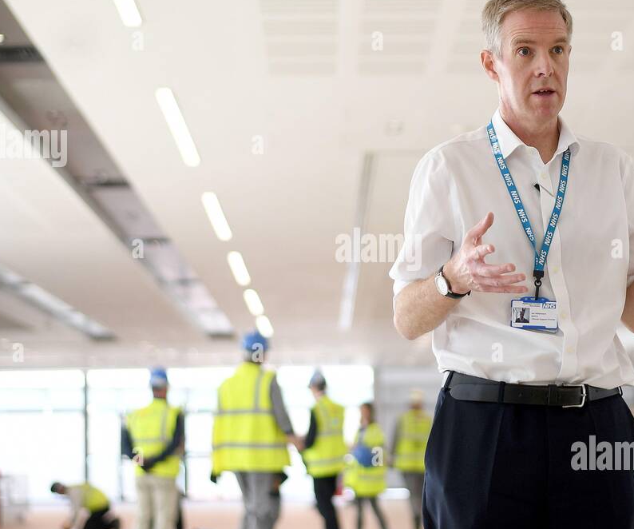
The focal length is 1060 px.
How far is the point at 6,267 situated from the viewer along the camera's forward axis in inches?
679

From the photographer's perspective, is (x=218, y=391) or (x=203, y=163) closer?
(x=218, y=391)

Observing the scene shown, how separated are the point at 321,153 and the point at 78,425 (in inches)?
1091

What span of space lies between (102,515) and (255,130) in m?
7.67

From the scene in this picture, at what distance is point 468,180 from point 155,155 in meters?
9.51

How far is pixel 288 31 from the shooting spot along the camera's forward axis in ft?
26.3

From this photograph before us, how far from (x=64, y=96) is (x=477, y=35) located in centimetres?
436

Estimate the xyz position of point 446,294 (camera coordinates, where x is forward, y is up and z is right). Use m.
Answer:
(1.83, -0.05, 0.23)

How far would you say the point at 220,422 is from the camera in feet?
27.2

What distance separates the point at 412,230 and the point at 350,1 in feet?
18.6

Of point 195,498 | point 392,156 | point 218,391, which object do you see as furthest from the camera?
point 195,498

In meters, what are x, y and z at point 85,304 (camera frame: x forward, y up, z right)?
(21.21, -0.79, -4.57)

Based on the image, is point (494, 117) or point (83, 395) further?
point (83, 395)

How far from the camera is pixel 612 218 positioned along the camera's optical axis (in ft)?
6.64

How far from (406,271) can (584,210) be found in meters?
0.37

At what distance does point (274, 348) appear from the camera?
3038cm

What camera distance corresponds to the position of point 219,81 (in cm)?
908

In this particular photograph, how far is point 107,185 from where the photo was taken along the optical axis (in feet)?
44.8

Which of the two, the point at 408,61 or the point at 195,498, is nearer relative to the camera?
the point at 408,61

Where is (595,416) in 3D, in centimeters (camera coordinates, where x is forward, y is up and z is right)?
(191, -28, 51)

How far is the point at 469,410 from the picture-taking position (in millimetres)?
1926

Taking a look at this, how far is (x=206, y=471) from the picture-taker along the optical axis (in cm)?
3774

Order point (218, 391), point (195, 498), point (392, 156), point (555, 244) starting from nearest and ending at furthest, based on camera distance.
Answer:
point (555, 244), point (218, 391), point (392, 156), point (195, 498)
